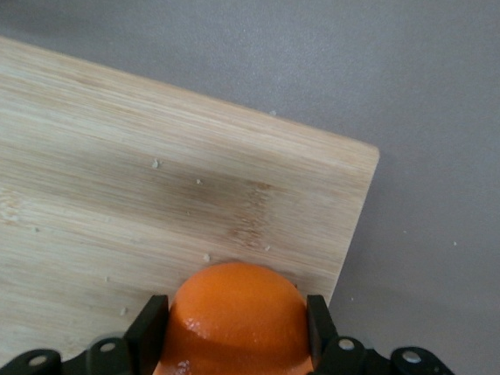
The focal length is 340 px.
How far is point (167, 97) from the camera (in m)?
0.168
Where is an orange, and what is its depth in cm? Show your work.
Location: (236, 331)
Edge pixels: (168, 325), (306, 325)
Apparent size = 306 - 168 = 138 px
True size ~ 5.8 cm
Depth = focal length * true size / apparent size = 340 * 5.8 / 138 = 14.3 cm
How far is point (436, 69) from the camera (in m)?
0.183
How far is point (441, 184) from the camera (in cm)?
19.5
